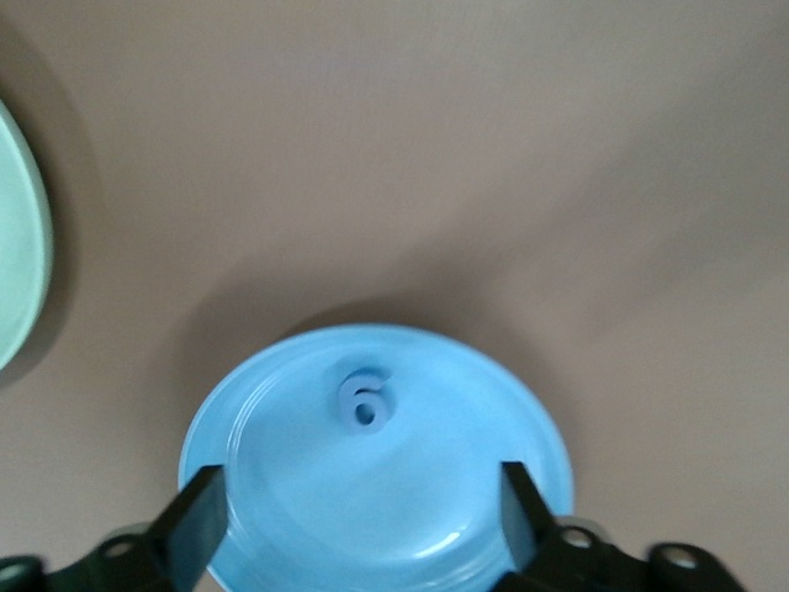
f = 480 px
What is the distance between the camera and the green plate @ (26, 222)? 20.8cm.
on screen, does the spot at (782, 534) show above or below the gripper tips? Below.
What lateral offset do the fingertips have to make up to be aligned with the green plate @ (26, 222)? 15.2cm left.
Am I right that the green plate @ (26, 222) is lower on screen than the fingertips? No.
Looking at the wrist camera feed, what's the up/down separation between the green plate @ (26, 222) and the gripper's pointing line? 8.7cm up.
